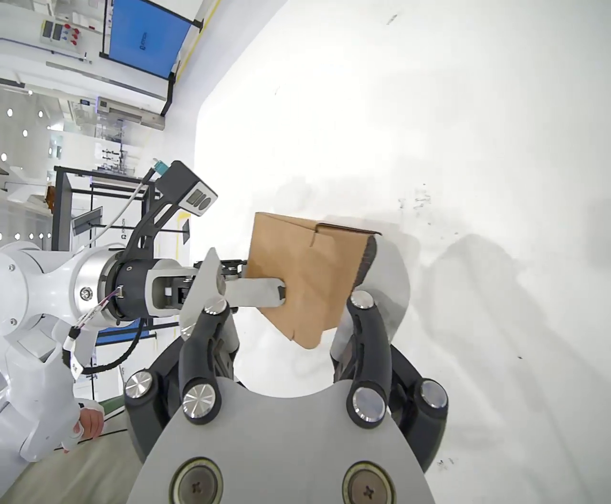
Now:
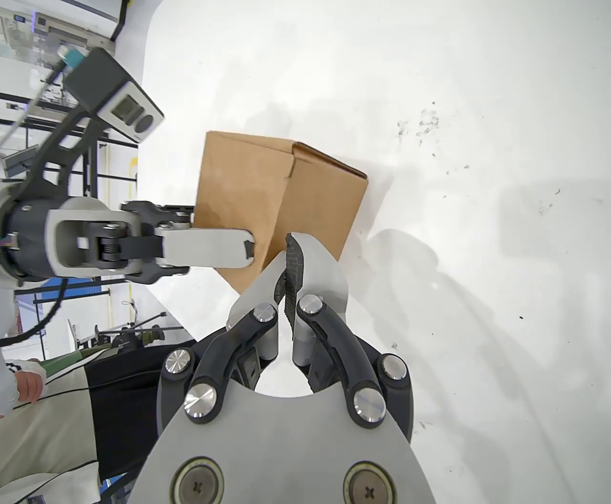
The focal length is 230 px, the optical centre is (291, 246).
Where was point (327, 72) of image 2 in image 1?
[342, 159]
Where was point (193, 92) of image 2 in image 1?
[238, 169]
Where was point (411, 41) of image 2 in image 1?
[403, 137]
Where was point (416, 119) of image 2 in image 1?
[412, 196]
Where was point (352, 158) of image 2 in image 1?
[366, 225]
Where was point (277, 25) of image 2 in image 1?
[301, 122]
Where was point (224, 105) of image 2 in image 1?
[263, 181]
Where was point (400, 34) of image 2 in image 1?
[394, 131]
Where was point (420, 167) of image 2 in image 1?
[419, 233]
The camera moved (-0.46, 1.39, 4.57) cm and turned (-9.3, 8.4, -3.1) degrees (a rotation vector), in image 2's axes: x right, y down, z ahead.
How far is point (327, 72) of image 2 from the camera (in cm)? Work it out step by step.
In image 1: (342, 159)
Lens distortion: too large to triangulate
Depth by eye ≈ 17.2 cm
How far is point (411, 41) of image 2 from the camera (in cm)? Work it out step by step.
In image 1: (403, 137)
Lens distortion: too large to triangulate
Depth by eye ≈ 12.9 cm
